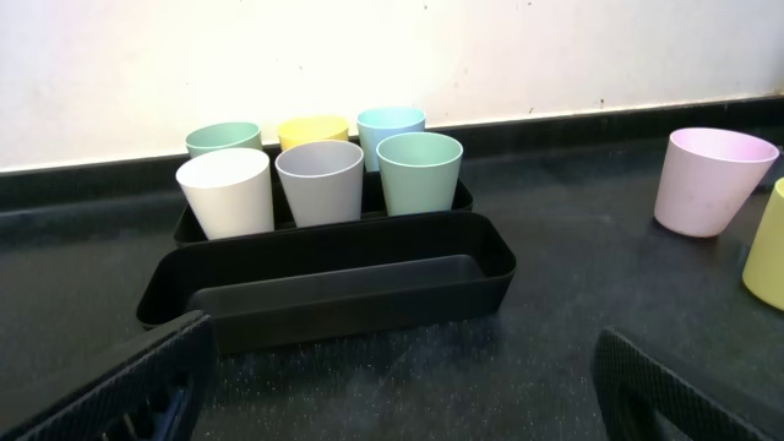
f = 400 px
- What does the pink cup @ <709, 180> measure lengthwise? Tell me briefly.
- End to end, the pink cup @ <709, 180> spans about 0.101m.
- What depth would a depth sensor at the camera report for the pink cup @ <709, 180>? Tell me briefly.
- The distance between the lens and the pink cup @ <709, 180> is 0.332m.
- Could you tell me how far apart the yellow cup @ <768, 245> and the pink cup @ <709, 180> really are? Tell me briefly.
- Straight-line distance, the yellow cup @ <768, 245> to the pink cup @ <709, 180>: 0.068m.
